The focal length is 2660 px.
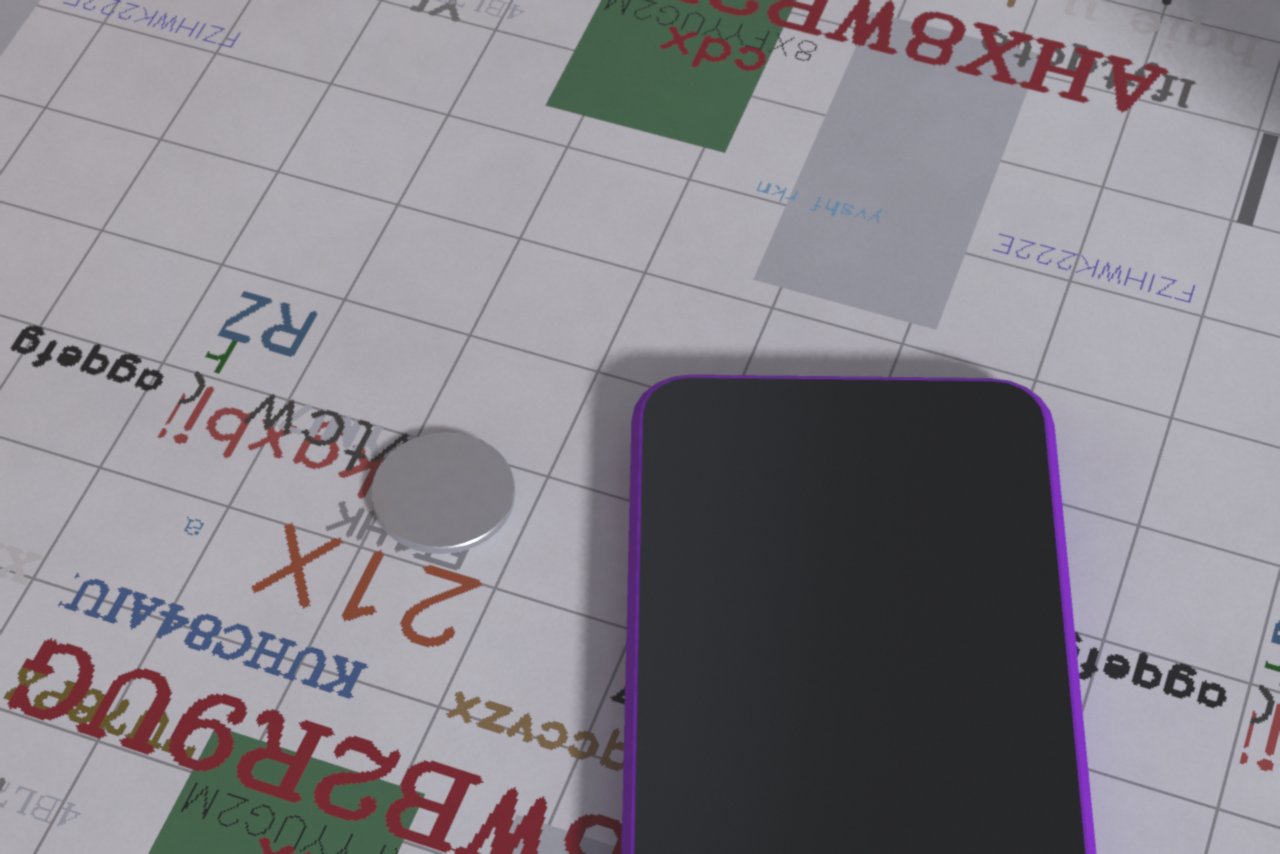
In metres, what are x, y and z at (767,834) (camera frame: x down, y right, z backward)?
(0.063, 0.020, -0.409)

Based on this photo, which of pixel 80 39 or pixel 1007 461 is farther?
pixel 80 39

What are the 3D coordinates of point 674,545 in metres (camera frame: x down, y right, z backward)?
(0.020, 0.006, -0.442)

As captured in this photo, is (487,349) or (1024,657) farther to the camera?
(487,349)

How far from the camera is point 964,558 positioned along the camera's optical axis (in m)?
0.440

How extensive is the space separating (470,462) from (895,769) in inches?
3.72

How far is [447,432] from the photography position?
18.26 inches

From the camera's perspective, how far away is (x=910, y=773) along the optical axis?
1.364 ft

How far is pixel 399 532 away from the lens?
451mm

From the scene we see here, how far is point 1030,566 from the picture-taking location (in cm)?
43.9

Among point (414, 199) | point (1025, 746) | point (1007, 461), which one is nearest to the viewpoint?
point (1025, 746)

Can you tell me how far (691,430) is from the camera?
45.6 cm

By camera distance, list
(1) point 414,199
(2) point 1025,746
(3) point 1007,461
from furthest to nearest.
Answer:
(1) point 414,199, (3) point 1007,461, (2) point 1025,746

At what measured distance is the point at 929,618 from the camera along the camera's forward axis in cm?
43.3

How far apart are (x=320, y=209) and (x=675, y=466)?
9.3 cm

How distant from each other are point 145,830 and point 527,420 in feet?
0.327

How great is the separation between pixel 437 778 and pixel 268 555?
0.053 meters

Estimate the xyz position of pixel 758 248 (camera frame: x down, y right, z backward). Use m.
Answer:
(-0.033, 0.022, -0.492)

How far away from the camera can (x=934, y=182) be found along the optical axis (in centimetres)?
50.2

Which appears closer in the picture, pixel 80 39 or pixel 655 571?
pixel 655 571

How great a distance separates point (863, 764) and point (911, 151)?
140mm

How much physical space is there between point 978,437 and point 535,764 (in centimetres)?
9.6

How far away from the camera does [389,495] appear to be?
456 millimetres
